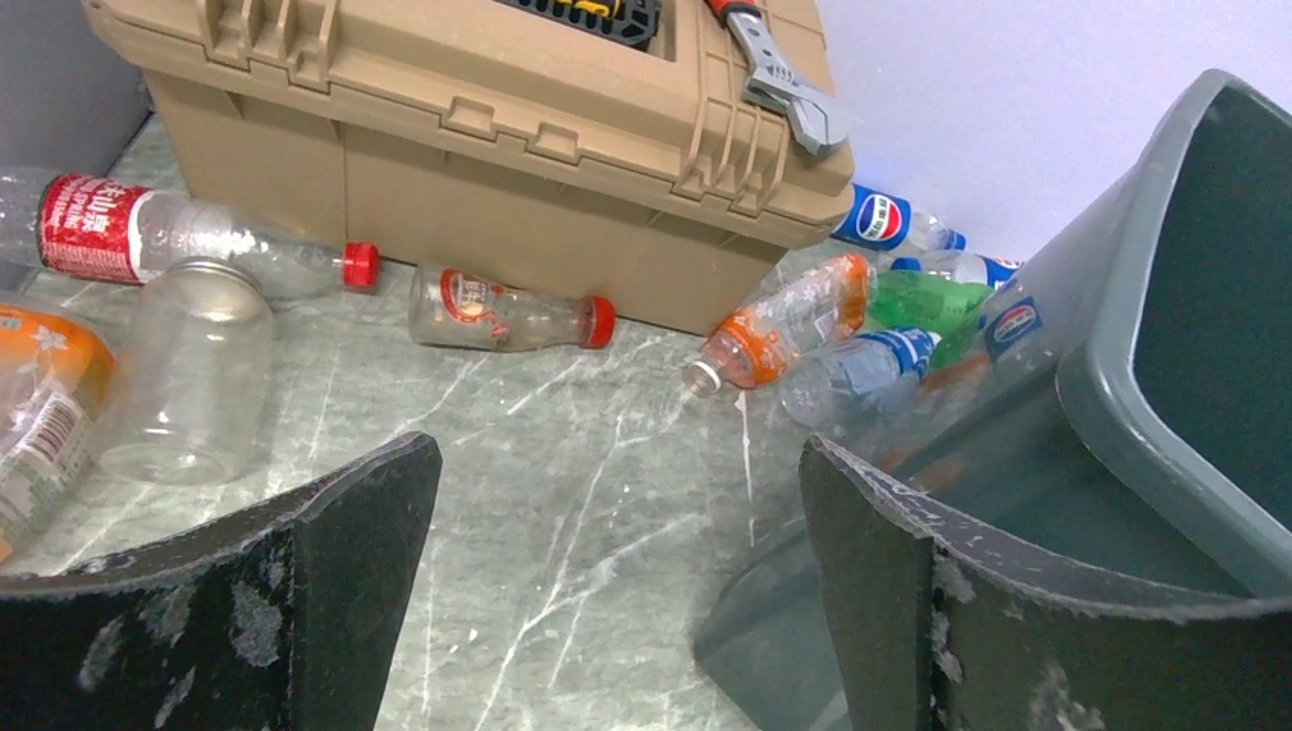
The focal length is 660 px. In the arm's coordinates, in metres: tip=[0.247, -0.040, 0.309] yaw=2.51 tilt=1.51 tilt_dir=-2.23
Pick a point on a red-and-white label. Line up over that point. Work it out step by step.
Red-and-white label: pixel (92, 242)
Going straight down, the gripper lands at: (452, 677)
Gap right in the picture ~ -0.257 m
Gap up in the picture ~ 0.213 m
Picture right, in the arm's axes = (cos(yaw), sin(yaw)) = (cos(2.51), sin(2.51)) = (-0.807, 0.590)
Picture up, in the arm's axes = (-sin(yaw), cos(yaw)) = (-0.590, -0.807)
Move = gap right * picture right + gap up * picture up = -0.257 * (-0.807, 0.590) + 0.213 * (-0.590, -0.807) = (0.082, -0.324) m
New position = tip + move = (0.247, -0.040) + (0.082, -0.324) = (0.329, -0.364) m
Length of the move = sqrt(0.082**2 + (-0.324)**2) = 0.334 m
Lined up to begin with (within 0.02 m)? 0.334 >= 0.02, so no
